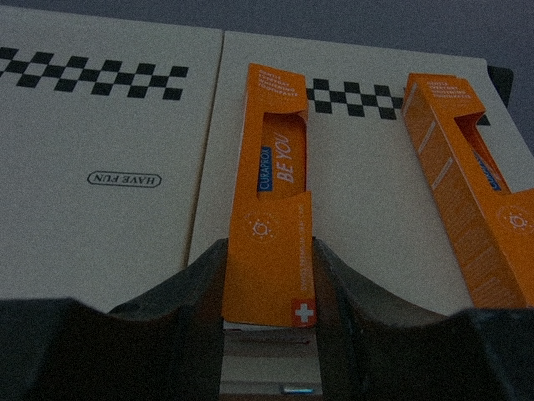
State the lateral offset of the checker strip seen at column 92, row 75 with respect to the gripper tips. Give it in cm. Left: 12.7 centimetres.
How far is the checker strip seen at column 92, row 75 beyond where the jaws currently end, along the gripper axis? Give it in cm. About 13.5 centimetres.
